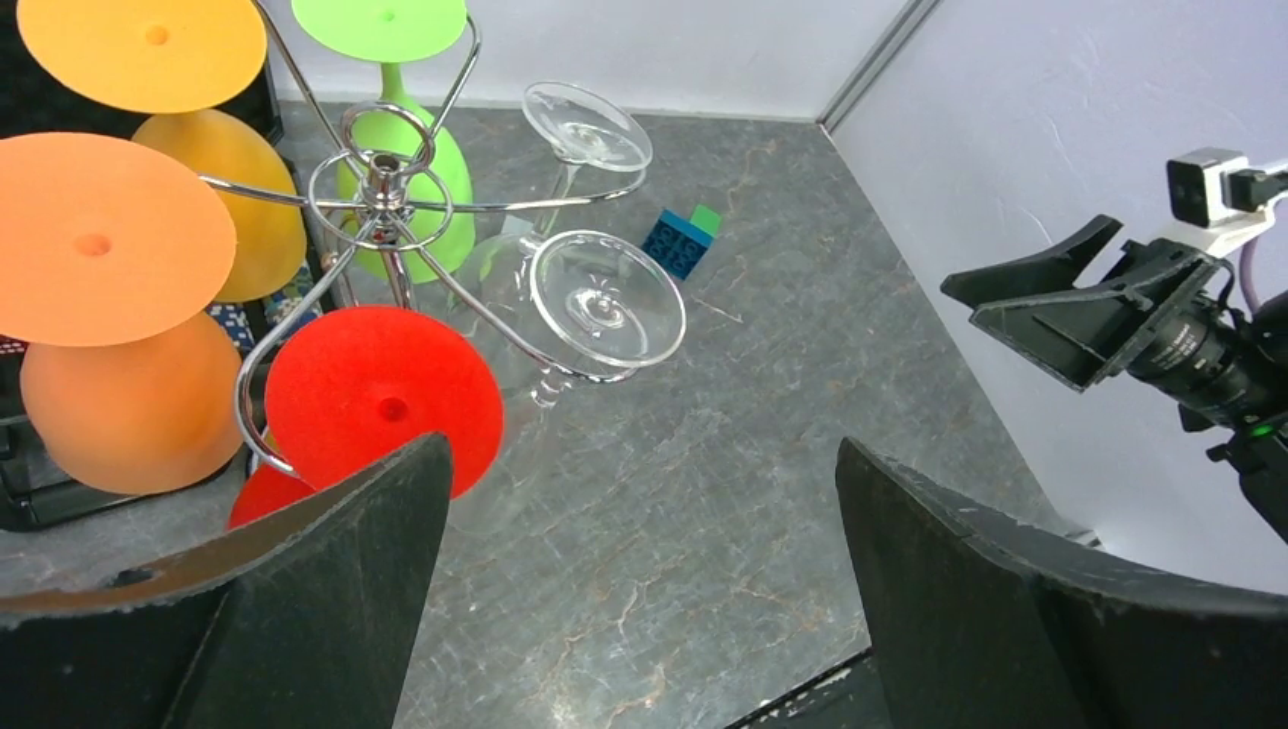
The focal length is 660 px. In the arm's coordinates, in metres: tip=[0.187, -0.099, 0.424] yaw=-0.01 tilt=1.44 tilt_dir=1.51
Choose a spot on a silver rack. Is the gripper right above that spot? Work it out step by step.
Silver rack: pixel (381, 208)
Going straight down, the gripper lands at: (436, 665)
Error right in the picture ≈ -0.078 m
Error up in the picture ≈ 0.131 m
Picture right, in the arm's axes = (cos(yaw), sin(yaw)) = (cos(-0.01), sin(-0.01)) = (1.000, -0.010)
Picture up, in the arm's axes = (-sin(yaw), cos(yaw)) = (0.010, 1.000)
Move = error right × picture right + error up × picture up = -0.078 × (1.000, -0.010) + 0.131 × (0.010, 1.000) = (-0.077, 0.132) m
New position = tip + move = (0.187, -0.099) + (-0.077, 0.132) = (0.110, 0.033) m
Length of the move = √((-0.077)² + 0.132²) = 0.153 m
Lined up (within 0.02 m)? 0.153 ≥ 0.02, so no
